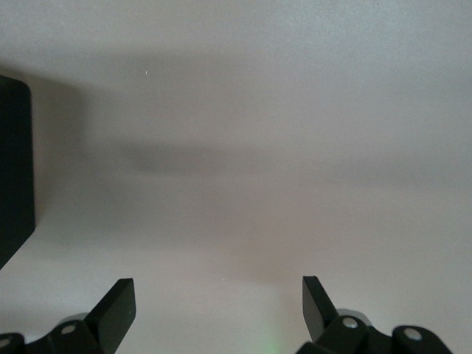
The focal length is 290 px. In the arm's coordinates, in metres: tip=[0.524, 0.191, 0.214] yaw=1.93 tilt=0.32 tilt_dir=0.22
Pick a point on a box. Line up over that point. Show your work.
Box: at (15, 163)
Going straight down, the gripper lands at: (234, 155)
Offset right in the image: about -0.252 m
Offset up in the image: about 0.004 m
Image right, in the arm's axes = (cos(yaw), sin(yaw)) = (cos(1.93), sin(1.93)) = (-0.352, 0.936)
Image up, in the arm's axes = (-sin(yaw), cos(yaw)) = (-0.936, -0.352)
Move = offset right * image right + offset up * image up = -0.252 * (-0.352, 0.936) + 0.004 * (-0.936, -0.352) = (0.085, -0.237) m
Target = tip + move = (0.524, 0.191) + (0.085, -0.237) = (0.609, -0.046) m
Length of the move = sqrt(0.085^2 + (-0.237)^2) = 0.252 m
Lined up before the move (within 0.02 m)? 0.252 >= 0.02, so no
